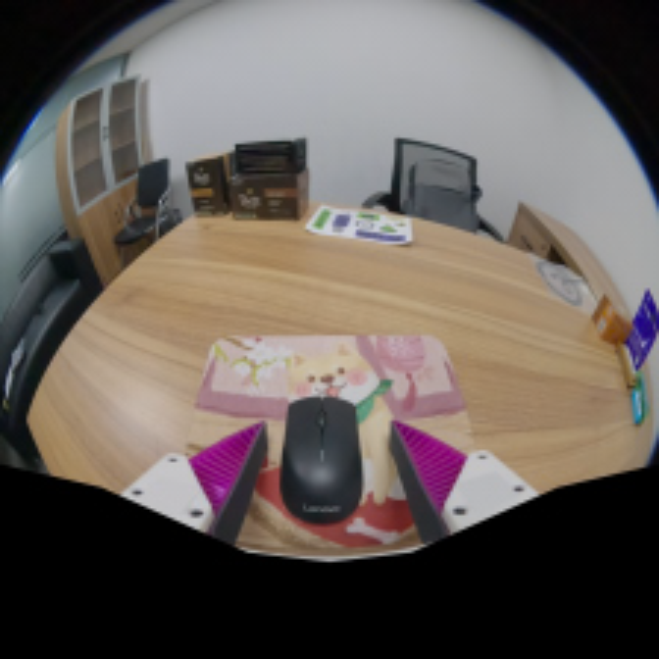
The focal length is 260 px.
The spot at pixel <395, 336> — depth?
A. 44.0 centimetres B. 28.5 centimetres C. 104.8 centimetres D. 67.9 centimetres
B. 28.5 centimetres
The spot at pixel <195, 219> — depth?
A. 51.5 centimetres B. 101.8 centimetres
A. 51.5 centimetres
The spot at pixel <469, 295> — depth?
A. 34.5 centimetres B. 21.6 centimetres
A. 34.5 centimetres
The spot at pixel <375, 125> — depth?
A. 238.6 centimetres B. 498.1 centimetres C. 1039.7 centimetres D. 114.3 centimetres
D. 114.3 centimetres
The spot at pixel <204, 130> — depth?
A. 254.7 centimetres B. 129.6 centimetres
B. 129.6 centimetres
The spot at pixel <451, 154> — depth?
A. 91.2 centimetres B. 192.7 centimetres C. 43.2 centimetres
A. 91.2 centimetres
